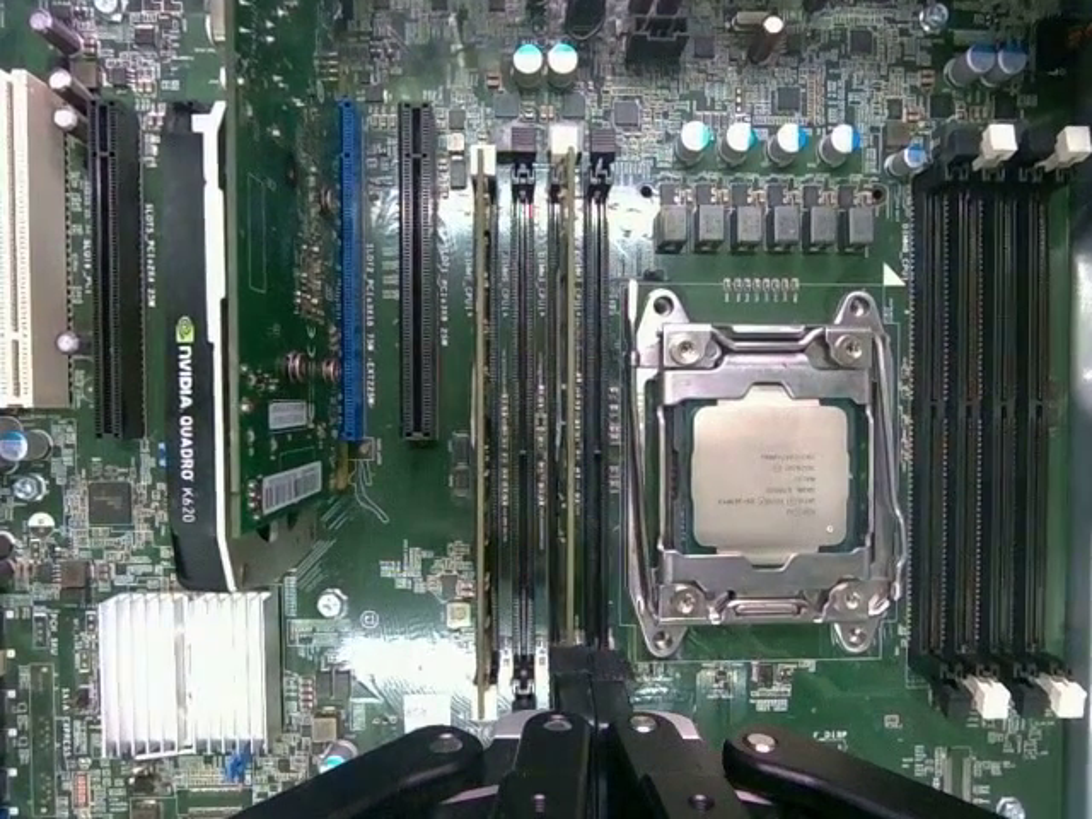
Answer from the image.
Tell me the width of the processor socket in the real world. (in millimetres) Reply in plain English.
The estimated width of the processor socket is 45 millimeters.
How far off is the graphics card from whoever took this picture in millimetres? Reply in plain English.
In this image, the depth of the graphics card is roughly 118 millimeters.
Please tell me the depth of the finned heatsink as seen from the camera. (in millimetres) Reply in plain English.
The camera depth at the finned heatsink is 178 millimeters.
